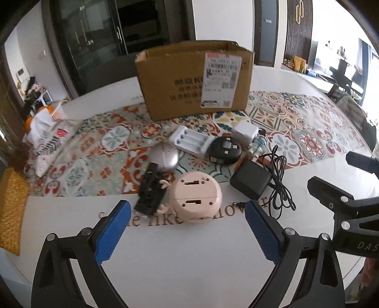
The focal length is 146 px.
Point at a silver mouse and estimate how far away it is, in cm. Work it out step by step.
Pixel: (164, 157)
Opposite edges: (150, 150), (177, 164)
Apparent size = √((177 − 150)² + (164 − 150)²) = 30 px
Actual size ≈ 5.1 cm
Distance = focal length × actual size / apparent size = 146 × 5.1 / 30 = 24.8 cm
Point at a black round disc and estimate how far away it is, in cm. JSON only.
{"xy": [224, 150], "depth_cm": 23.0}
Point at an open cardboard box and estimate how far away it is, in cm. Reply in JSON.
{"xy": [194, 78], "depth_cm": 25.3}
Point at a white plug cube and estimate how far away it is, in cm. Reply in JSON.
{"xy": [245, 131], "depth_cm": 24.8}
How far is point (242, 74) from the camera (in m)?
0.246
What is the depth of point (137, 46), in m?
1.504
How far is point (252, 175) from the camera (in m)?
0.195
